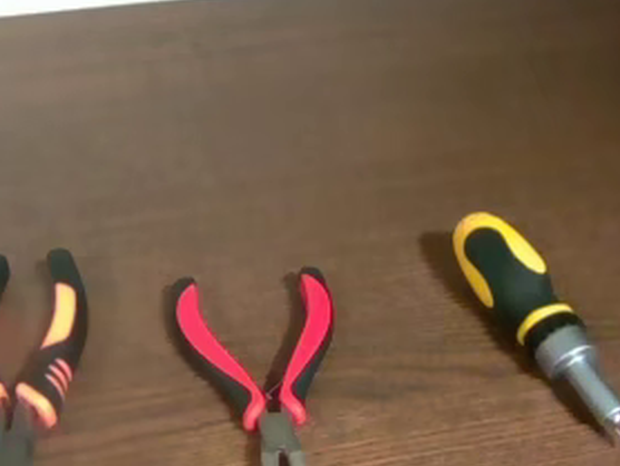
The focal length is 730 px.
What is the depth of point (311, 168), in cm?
41.5
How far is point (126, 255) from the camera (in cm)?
36.0
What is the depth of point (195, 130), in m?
0.448
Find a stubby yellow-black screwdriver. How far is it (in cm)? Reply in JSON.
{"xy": [500, 259], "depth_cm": 31.4}
